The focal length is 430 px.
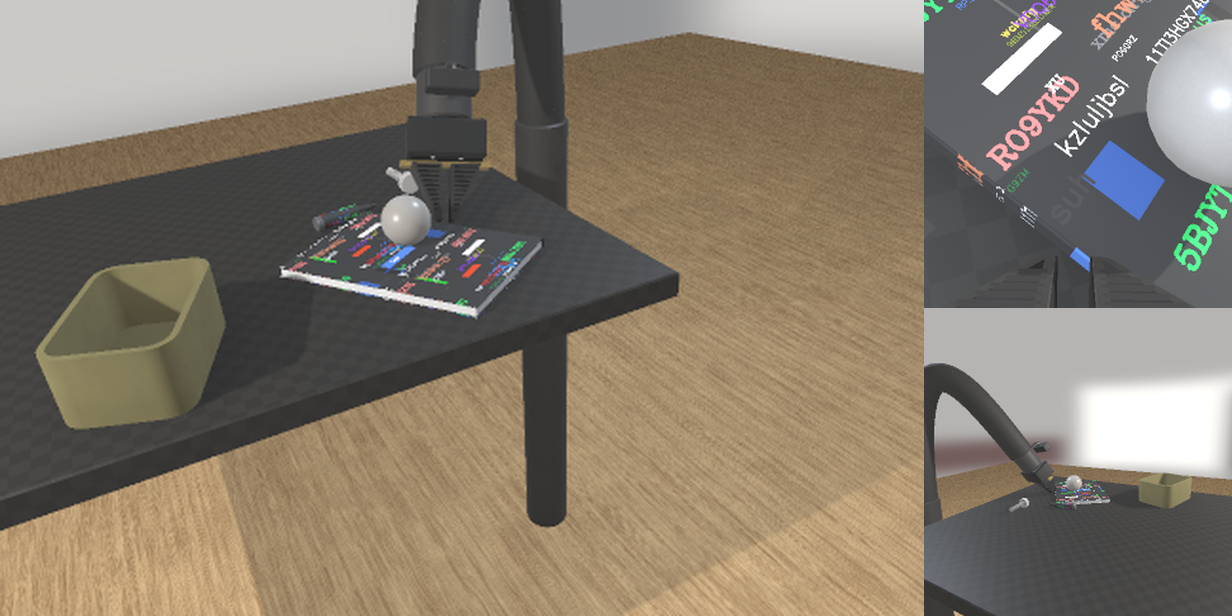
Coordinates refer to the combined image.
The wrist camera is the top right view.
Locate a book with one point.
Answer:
[1088, 170]

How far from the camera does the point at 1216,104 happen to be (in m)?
0.120

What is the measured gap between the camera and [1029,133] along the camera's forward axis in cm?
16.0

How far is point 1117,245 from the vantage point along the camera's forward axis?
0.150m

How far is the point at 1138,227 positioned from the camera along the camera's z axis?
0.153 metres

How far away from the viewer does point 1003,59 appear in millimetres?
171

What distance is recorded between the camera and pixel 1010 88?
16.7 centimetres

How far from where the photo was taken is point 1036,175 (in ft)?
0.507

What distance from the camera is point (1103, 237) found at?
0.150 meters
